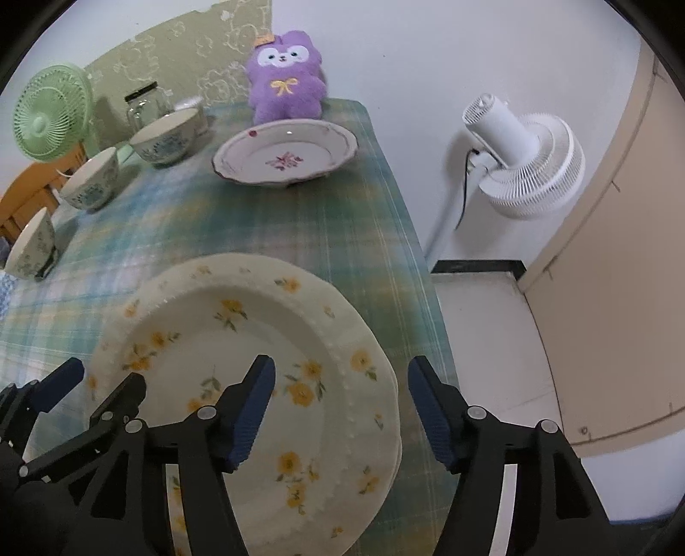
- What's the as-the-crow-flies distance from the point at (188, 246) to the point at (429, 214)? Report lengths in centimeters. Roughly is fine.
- 76 cm.
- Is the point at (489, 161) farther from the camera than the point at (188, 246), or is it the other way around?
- The point at (489, 161).
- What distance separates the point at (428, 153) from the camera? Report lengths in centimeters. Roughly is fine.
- 61 cm.
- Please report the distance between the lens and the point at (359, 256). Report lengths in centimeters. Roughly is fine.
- 23 cm.
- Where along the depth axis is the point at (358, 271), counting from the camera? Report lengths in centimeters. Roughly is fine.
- 22 cm.
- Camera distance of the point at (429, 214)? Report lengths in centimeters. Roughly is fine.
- 81 cm.
